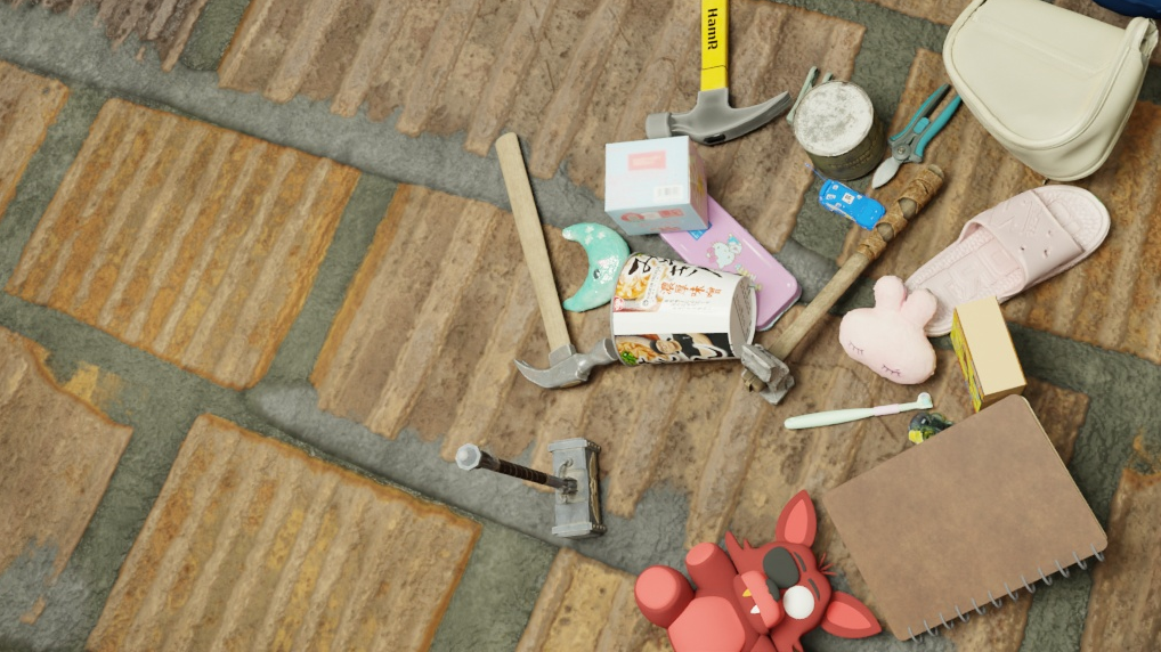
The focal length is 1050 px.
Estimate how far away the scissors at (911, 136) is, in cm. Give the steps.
Edge pixels: (958, 95), (872, 187)
True size across the line of sight ≈ 14.2 cm
Size in the image = √((958 − 872)² + (187 − 95)²) = 126 px
Depth = focal length × true size / size in the image = 1050 × 14.2 / 126 = 118.3 cm
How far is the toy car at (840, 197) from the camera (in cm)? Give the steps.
Edge pixels: (805, 166), (885, 210)
True size across the line of sight ≈ 9.9 cm
Size in the image = √((885 − 805)² + (210 − 166)²) = 91 px
Depth = focal length × true size / size in the image = 1050 × 9.9 / 91 = 114.2 cm
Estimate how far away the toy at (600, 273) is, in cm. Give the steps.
Edge pixels: (592, 222), (592, 309)
True size across the line of sight ≈ 9.9 cm
Size in the image = 309 − 222 = 87 px
Depth = focal length × true size / size in the image = 1050 × 9.9 / 87 = 119.5 cm
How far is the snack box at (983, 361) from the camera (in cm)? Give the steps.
Edge pixels: (969, 302), (1001, 399)
True size across the line of sight ≈ 10.1 cm
Size in the image = √((1001 − 969)² + (399 − 302)²) = 102 px
Depth = focal length × true size / size in the image = 1050 × 10.1 / 102 = 104.0 cm
